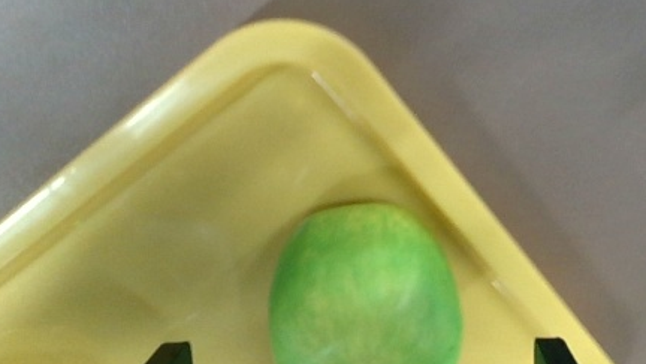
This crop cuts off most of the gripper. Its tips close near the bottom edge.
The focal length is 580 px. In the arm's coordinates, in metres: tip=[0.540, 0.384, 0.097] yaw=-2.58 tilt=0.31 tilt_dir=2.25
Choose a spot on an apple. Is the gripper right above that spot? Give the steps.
Apple: at (365, 310)
Going straight down, the gripper lands at: (365, 247)
Error right in the image ≈ -0.001 m
Error up in the image ≈ -0.013 m
Image right, in the arm's axes = (cos(yaw), sin(yaw)) = (cos(-2.58), sin(-2.58)) = (-0.846, -0.533)
Image up, in the arm's axes = (-sin(yaw), cos(yaw)) = (0.533, -0.846)
Move = error right · image right + error up · image up = -0.001 · (-0.846, -0.533) + (-0.013) · (0.533, -0.846) = (-0.006, 0.012) m
Target = tip + move = (0.540, 0.384) + (-0.006, 0.012) = (0.534, 0.396) m
Distance to move = √((-0.006)² + 0.012²) = 0.013 m
Lined up (within 0.02 m)? 0.013 < 0.02, so yes
